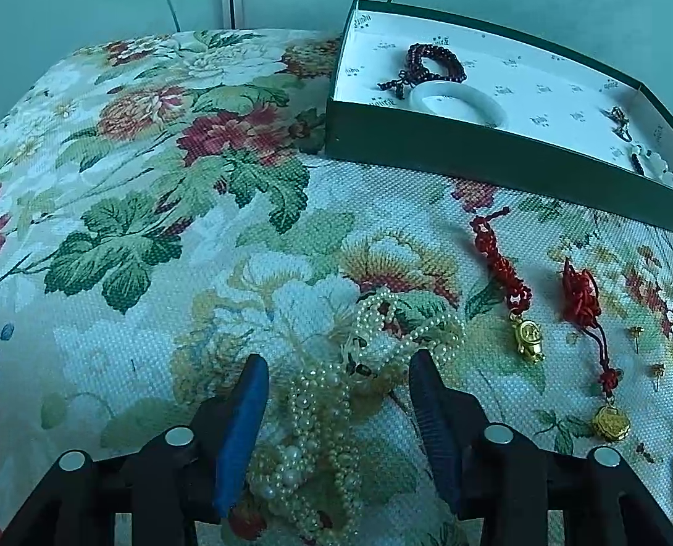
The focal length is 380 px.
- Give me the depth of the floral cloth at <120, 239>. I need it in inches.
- 6.2 in.
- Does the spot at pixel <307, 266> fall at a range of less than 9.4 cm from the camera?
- No.
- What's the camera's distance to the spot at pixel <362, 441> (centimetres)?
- 11.8 cm.
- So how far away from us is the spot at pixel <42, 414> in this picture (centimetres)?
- 10.9 cm.
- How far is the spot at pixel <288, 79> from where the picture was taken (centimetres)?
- 24.5 cm.
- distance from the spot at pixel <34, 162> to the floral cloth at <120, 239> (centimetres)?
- 12.3 cm.
